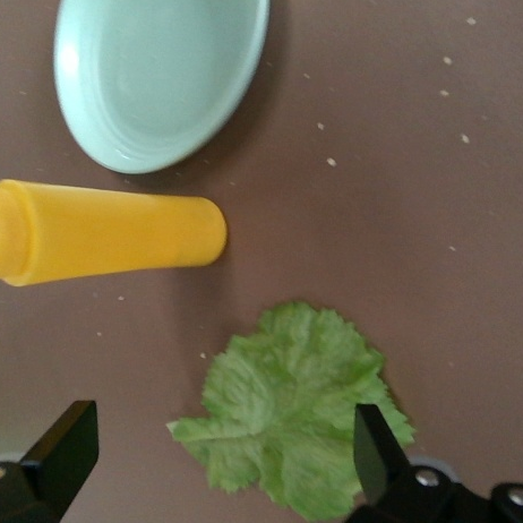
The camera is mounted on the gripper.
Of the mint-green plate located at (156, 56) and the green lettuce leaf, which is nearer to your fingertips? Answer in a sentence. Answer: Comparing the mint-green plate with the green lettuce leaf, the fingertips are nearer to the green lettuce leaf.
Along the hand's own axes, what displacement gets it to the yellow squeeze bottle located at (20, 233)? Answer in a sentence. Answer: The TCP reaches the yellow squeeze bottle after a tool-frame translation of 8.5 cm to the left, 6.6 cm up and 2.0 cm forward.
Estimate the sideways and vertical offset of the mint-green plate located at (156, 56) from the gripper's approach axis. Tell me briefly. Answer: It's 6.3 cm to the left and 18.5 cm up.
